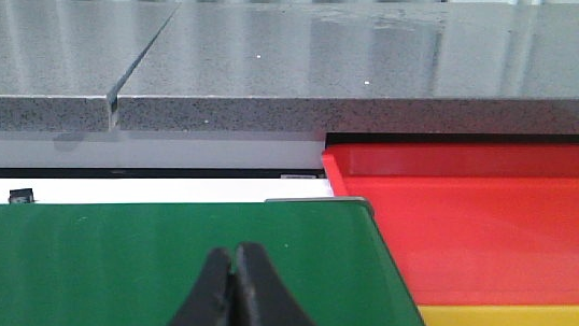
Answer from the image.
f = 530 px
so is the red plastic tray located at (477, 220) left of the tool tip or what
(yes/no)
=> No.
Along the approach axis only, how far from the fingertips to the red plastic tray?
=> About 34 centimeters, forward only.
